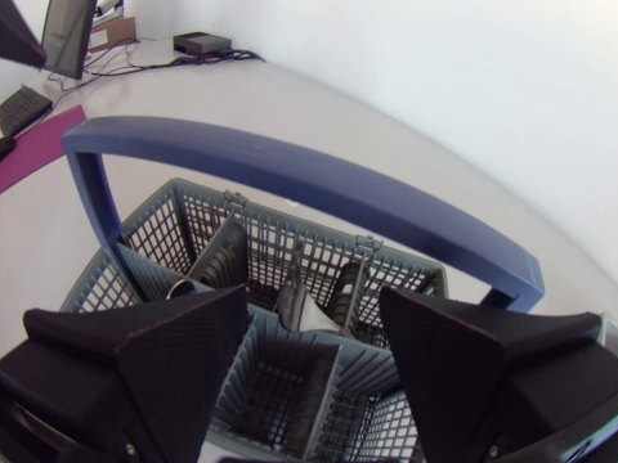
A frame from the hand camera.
Question: If you measured straight from the surface at (282,41) to the surface at (357,390) with a ruler, what would you get in cm?
Answer: 85.9 centimetres

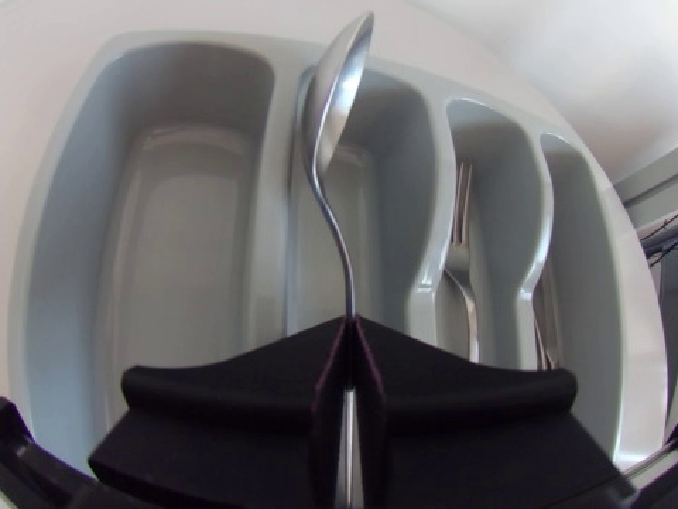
Question: If you measured straight from the surface at (160,41) to the surface at (343,192) with a ruler, what would you get in cm?
Answer: 11.5 centimetres

